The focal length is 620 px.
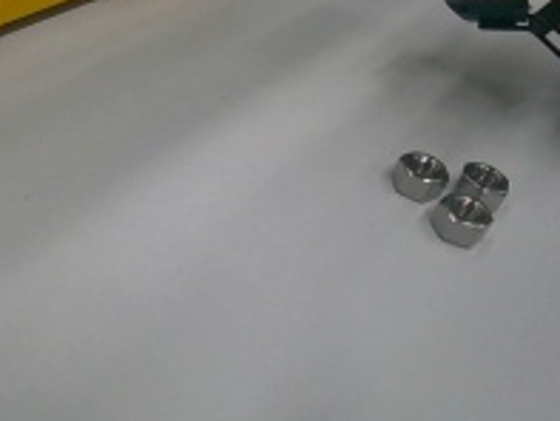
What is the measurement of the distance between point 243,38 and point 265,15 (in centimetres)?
3.9

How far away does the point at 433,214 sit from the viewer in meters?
0.273

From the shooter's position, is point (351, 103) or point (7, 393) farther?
point (351, 103)

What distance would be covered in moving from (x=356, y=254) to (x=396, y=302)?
25mm

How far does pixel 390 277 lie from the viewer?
246mm

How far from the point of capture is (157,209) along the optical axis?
24.1 cm

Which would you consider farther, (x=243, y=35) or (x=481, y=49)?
(x=481, y=49)

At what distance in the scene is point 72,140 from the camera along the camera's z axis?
260mm

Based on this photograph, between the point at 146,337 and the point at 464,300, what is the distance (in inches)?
4.88

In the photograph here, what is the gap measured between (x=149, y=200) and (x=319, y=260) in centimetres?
7.1

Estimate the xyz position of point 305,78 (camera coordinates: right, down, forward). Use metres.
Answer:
(0.013, -0.073, 0.344)

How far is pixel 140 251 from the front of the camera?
22.4 centimetres

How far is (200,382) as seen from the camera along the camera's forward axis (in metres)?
0.191

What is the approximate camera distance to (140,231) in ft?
0.757

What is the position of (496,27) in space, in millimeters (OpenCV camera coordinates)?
(110, -95, 331)

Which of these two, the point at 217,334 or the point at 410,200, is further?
the point at 410,200

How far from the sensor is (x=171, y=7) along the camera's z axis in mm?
372

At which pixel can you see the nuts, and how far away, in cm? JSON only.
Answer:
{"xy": [459, 226], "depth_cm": 26.3}
